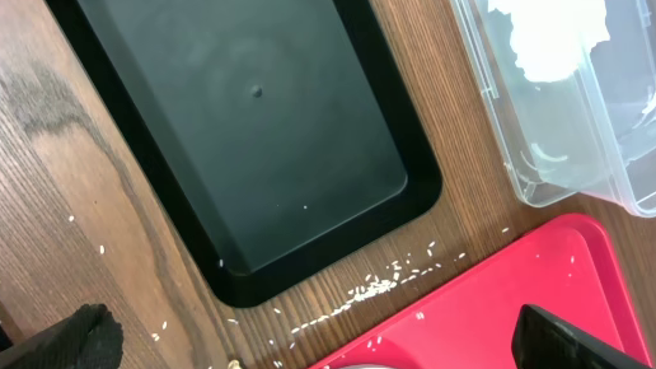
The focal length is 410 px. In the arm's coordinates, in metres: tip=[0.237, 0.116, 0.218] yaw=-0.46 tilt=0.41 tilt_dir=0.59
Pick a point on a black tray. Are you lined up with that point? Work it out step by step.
Black tray: pixel (228, 38)
Where the gripper would land: (252, 192)
Offset right in the image ≈ -0.017 m
Offset up in the image ≈ 0.114 m
Image right, in the arm's axes = (cos(yaw), sin(yaw)) = (cos(-0.46), sin(-0.46)) = (0.896, -0.444)
Image up, in the arm's axes = (-sin(yaw), cos(yaw)) = (0.444, 0.896)
Move = offset right * image right + offset up * image up = -0.017 * (0.896, -0.444) + 0.114 * (0.444, 0.896) = (0.035, 0.110) m
Target = tip + move = (0.237, 0.116) + (0.035, 0.110) = (0.272, 0.226) m
Distance to move = sqrt(0.035^2 + 0.110^2) = 0.115 m
Lined up (within 0.02 m)? 0.115 >= 0.02, so no
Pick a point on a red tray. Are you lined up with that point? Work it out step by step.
Red tray: pixel (445, 340)
Where the gripper would land: (252, 192)
Offset right in the image ≈ 0.173 m
Offset up in the image ≈ -0.140 m
Image right, in the arm's axes = (cos(yaw), sin(yaw)) = (cos(-0.46), sin(-0.46)) = (0.896, -0.444)
Image up, in the arm's axes = (-sin(yaw), cos(yaw)) = (0.444, 0.896)
Move = offset right * image right + offset up * image up = 0.173 * (0.896, -0.444) + (-0.140) * (0.444, 0.896) = (0.093, -0.202) m
Target = tip + move = (0.237, 0.116) + (0.093, -0.202) = (0.330, -0.086) m
Distance to move = sqrt(0.093^2 + (-0.202)^2) = 0.222 m
Lined up (within 0.02 m)? 0.222 >= 0.02, so no
